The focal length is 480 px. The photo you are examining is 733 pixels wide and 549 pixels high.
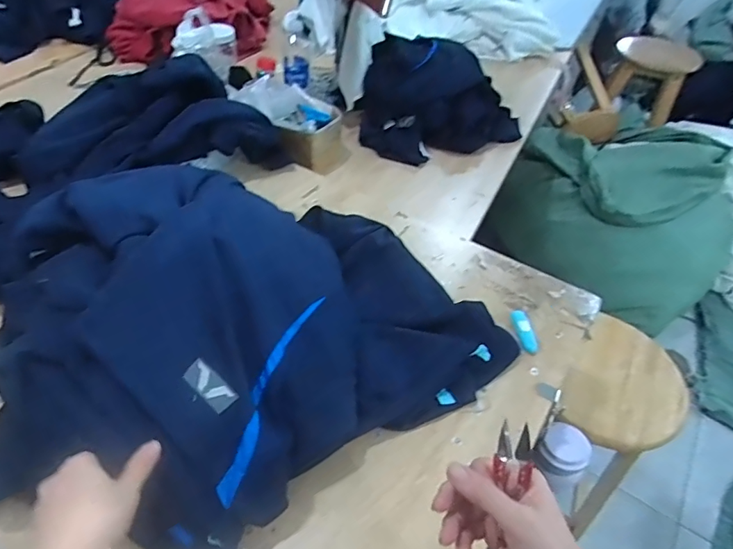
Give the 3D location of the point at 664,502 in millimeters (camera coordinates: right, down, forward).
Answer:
(769, 597, 1338)

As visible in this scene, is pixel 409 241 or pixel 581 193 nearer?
pixel 409 241

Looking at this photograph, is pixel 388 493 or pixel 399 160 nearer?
pixel 388 493

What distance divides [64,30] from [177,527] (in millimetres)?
1389

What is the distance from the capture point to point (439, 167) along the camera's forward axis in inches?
40.74

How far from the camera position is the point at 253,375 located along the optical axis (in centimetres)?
46.5

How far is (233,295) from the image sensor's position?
0.497m

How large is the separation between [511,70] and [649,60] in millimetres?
1059

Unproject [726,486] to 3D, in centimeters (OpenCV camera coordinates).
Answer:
(94.7, 56.7, 138.2)

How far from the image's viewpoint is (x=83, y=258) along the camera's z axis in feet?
1.640

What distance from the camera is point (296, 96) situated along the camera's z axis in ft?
3.305

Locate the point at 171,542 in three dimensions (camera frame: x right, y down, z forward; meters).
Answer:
(-0.184, 0.253, 0.432)

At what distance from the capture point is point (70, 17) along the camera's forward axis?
1.268m

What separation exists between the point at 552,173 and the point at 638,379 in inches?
32.22

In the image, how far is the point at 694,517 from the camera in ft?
4.345

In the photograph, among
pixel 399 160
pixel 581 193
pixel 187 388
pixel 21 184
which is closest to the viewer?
pixel 187 388

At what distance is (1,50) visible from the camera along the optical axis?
1194 millimetres

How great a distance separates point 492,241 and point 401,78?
2.551 feet

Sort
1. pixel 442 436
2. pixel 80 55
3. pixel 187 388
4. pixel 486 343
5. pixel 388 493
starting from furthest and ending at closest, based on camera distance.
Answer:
pixel 80 55 > pixel 486 343 > pixel 442 436 > pixel 388 493 > pixel 187 388

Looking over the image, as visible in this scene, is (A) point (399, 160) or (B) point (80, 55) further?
(B) point (80, 55)

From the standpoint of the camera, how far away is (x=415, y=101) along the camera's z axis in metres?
1.037

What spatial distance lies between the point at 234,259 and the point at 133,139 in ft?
1.369

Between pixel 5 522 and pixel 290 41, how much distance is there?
980 millimetres
